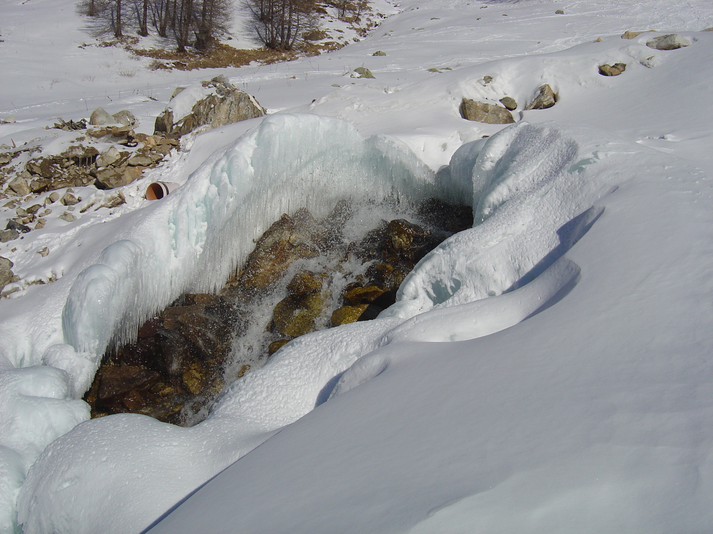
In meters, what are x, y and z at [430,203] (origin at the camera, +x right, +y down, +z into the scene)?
(0.92, -0.79, 5.45)

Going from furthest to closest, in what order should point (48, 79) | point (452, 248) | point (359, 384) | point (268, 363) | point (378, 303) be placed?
point (48, 79) → point (378, 303) → point (452, 248) → point (268, 363) → point (359, 384)

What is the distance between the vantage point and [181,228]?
4.55 m

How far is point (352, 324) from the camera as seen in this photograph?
9.50ft

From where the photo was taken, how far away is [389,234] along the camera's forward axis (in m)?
5.02

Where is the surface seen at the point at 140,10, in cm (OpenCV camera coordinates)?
(-812, -965, 1645)

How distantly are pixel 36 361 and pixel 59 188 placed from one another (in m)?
2.63

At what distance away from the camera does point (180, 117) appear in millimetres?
6512

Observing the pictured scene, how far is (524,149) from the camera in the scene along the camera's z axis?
12.9 feet

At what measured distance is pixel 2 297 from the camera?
4449 mm

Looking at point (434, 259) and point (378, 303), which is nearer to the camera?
point (434, 259)

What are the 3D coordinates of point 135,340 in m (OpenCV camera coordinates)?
(-2.17, 0.72, 4.30)

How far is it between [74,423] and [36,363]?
3.47 ft

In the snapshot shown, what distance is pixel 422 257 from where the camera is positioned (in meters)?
4.87

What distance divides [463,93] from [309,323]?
3.97 meters

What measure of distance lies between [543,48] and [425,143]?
7.50m

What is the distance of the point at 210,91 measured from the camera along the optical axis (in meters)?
6.69

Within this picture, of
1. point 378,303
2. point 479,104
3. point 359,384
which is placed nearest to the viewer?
point 359,384

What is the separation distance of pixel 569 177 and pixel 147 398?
4.10 m

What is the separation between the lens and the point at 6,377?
327 cm

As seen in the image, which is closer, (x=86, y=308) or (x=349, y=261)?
(x=86, y=308)

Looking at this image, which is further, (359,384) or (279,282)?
(279,282)

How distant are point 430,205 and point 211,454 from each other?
408cm
